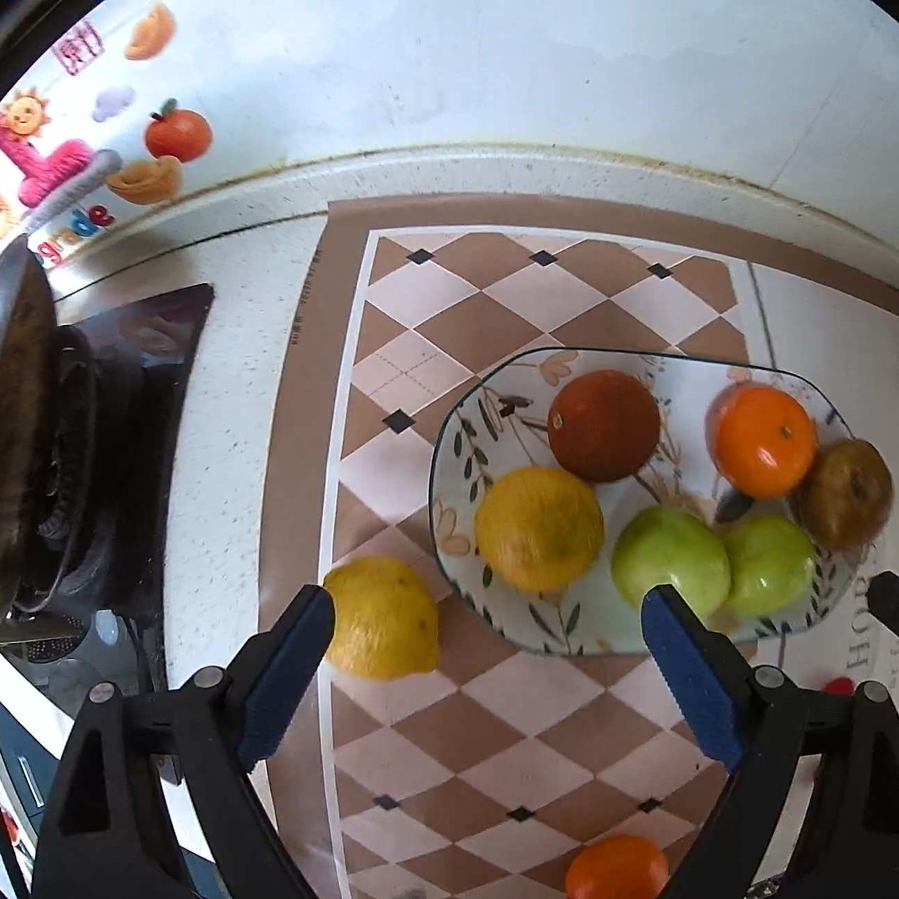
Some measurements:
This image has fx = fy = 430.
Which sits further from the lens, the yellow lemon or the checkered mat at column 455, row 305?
the checkered mat
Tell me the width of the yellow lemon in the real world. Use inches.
2.2 inches
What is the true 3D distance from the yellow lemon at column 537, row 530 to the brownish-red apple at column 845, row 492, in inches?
6.8 inches
